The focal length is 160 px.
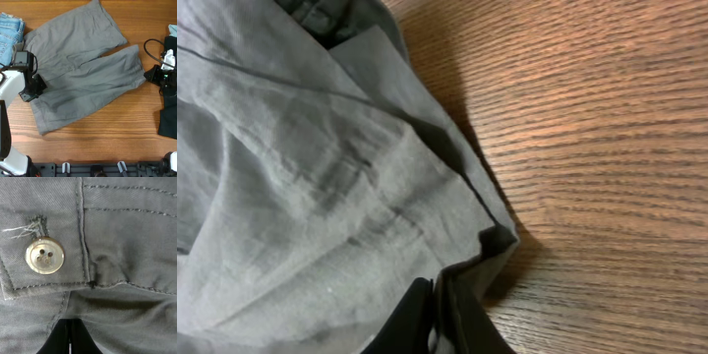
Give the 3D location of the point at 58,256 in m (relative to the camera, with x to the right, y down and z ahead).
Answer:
(-0.015, -0.004, 0.075)

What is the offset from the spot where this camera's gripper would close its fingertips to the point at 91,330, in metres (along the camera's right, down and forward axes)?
(0.013, 0.007, 0.006)

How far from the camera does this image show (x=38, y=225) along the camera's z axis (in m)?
0.069

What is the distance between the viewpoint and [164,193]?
0.078 m

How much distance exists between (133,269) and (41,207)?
0.183 ft

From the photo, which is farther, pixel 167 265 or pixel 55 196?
pixel 167 265

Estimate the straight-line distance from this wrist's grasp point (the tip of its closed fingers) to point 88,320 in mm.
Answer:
11

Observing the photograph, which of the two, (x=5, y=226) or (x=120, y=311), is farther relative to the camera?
(x=120, y=311)

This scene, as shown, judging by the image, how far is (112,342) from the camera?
10.8 cm

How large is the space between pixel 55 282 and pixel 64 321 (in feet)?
0.067

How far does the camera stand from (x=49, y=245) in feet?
0.238

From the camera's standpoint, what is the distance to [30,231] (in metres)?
0.069

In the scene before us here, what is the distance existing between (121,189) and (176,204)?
3.0 centimetres

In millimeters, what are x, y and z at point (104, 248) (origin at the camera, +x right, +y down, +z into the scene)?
(8, -9, 82)

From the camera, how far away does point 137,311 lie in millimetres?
97

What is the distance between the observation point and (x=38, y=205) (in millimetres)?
66

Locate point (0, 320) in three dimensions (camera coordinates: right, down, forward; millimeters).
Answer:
(-48, 30, 83)

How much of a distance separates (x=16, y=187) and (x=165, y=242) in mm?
77

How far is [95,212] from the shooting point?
0.074 m

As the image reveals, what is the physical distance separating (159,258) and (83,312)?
51 mm

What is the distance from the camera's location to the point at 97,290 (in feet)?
0.290

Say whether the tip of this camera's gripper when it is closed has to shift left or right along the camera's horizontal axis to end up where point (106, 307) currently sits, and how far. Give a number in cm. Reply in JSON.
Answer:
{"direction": "right", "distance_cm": 2.2}

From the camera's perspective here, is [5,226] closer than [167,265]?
Yes
